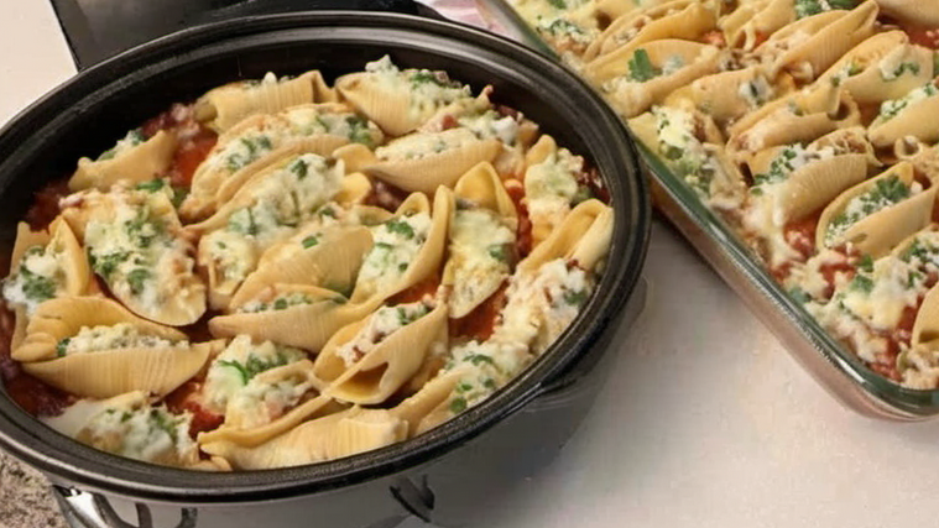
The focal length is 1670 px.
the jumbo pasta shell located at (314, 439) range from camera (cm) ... 63
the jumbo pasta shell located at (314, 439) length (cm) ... 7
